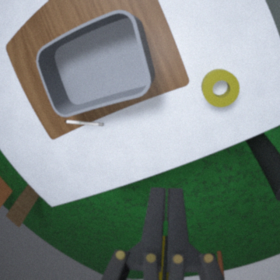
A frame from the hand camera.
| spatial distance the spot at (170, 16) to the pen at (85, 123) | 0.276 meters. |
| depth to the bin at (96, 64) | 0.304 meters. |
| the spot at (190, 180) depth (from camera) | 1.517 meters. |
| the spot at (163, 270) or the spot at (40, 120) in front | The spot at (40, 120). |
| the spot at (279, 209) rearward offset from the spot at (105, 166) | 1.128 meters. |
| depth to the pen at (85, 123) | 0.374 meters. |
